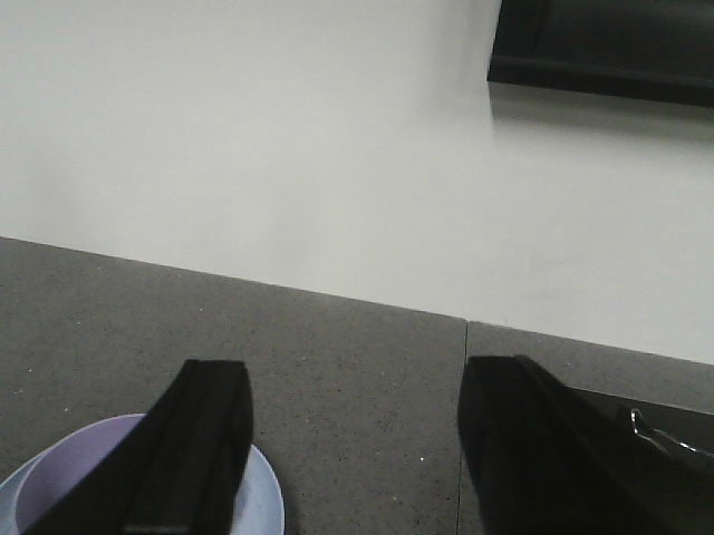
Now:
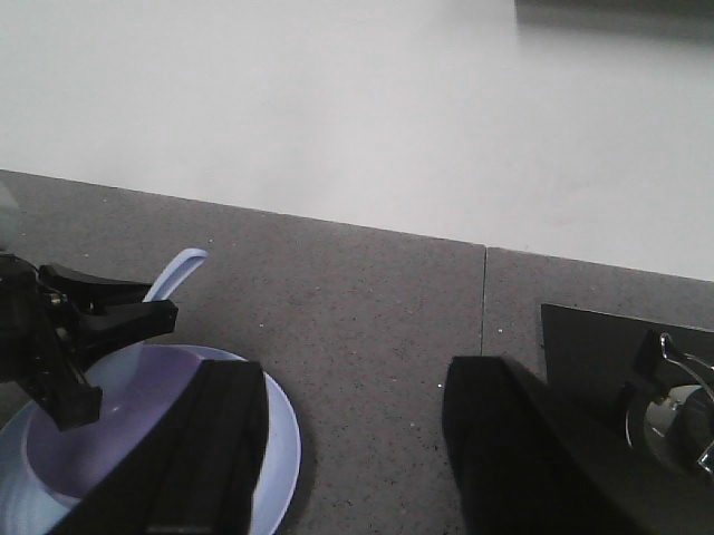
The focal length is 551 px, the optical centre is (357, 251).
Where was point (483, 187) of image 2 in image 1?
[464, 264]
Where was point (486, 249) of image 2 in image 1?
[468, 322]
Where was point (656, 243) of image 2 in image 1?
[627, 321]
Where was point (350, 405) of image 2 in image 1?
[334, 477]
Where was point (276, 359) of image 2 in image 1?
[261, 430]
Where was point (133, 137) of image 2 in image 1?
[131, 209]
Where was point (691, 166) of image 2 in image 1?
[655, 249]
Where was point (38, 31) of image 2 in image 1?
[48, 110]
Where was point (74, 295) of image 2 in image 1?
moved
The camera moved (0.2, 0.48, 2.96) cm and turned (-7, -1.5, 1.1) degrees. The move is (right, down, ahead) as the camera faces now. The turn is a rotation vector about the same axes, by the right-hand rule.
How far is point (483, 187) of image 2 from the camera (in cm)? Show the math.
Match in image 1: (464, 264)
Lens distortion: small
Corrected for the turn = (464, 264) rotated by (7, 1.5, -1.1) degrees = (479, 194)
Disparity in y = 194 - 187 = 7 px, too small to triangulate
Estimated depth ≈ 65.6 cm
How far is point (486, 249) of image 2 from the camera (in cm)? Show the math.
Match in image 1: (468, 322)
Lens distortion: small
Corrected for the turn = (468, 322) rotated by (7, 1.5, -1.1) degrees = (483, 252)
Disparity in x = 483 - 486 = -3 px, too small to triangulate
Estimated depth ≈ 69.0 cm
